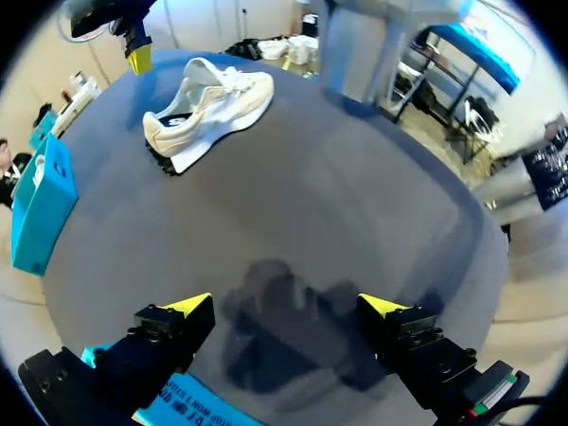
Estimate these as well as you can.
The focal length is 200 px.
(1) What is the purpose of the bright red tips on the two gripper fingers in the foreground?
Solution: The tips are yellow, not red.
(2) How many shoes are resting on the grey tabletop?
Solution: One.
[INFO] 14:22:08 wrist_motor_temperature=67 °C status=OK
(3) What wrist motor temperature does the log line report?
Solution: The log line reports a wrist motor temperature of 67 °C.
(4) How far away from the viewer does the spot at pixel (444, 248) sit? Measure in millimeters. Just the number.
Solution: 284
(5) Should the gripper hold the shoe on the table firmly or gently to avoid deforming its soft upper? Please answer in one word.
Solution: Gently.
